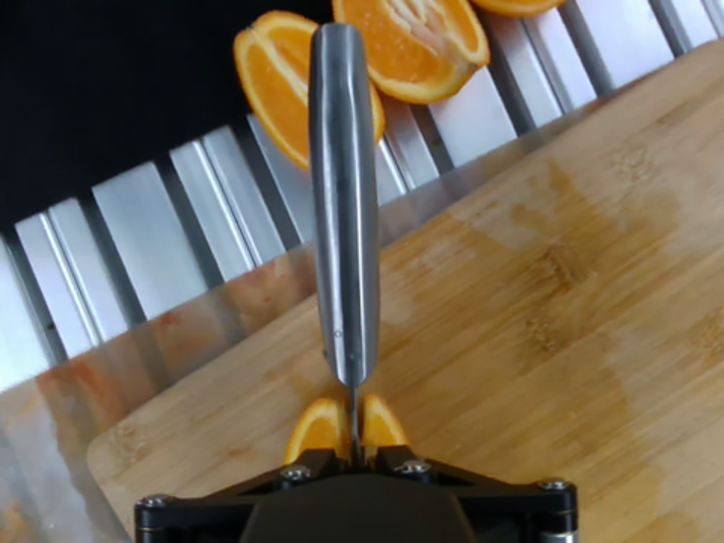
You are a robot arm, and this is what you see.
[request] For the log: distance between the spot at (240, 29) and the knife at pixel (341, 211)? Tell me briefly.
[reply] ~19.6 cm
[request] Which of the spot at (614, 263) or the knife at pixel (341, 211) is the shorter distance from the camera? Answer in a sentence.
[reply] That would be the knife at pixel (341, 211).
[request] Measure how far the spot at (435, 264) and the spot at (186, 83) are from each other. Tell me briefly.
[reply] Roughly 14.3 cm in a straight line.
